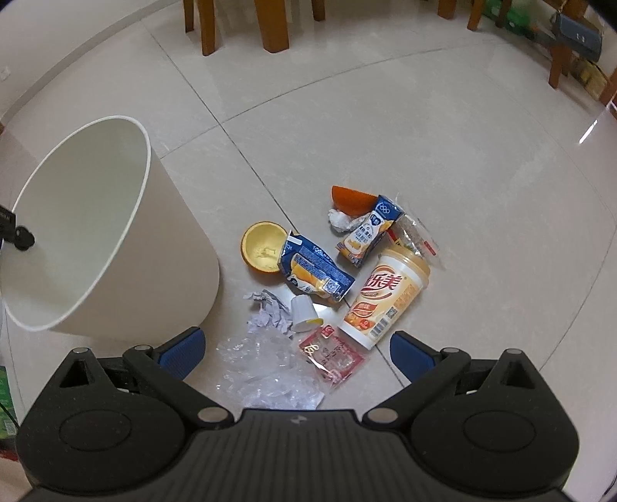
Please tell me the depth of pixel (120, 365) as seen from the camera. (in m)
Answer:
0.072 m
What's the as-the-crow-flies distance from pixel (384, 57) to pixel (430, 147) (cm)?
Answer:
36.8 cm
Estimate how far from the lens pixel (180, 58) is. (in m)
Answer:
0.702 m
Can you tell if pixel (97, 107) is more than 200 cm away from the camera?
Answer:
nope
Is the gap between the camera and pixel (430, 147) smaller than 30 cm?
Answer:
nope
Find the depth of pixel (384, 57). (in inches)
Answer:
26.7 in
